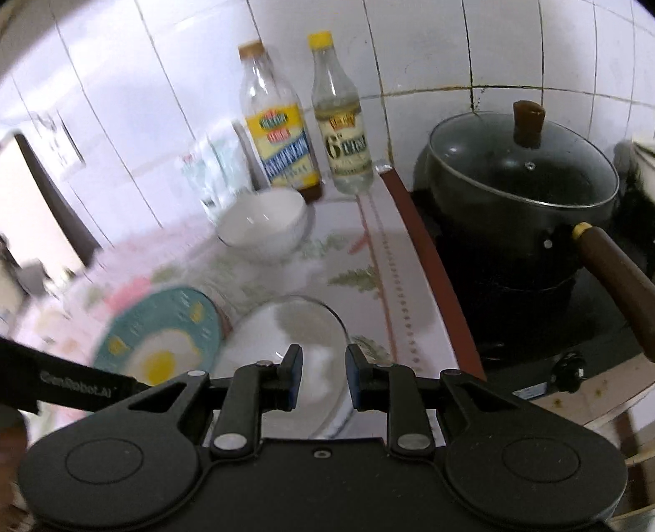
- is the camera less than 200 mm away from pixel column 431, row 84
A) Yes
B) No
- B
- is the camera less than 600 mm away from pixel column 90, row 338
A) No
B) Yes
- B
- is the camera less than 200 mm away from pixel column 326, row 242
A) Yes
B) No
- B
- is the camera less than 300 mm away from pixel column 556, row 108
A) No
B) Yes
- A
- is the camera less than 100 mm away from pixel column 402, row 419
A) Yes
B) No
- A
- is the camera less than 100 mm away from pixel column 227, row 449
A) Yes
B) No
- A
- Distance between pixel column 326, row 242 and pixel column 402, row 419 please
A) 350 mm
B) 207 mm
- A
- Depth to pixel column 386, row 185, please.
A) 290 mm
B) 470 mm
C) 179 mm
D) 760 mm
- B
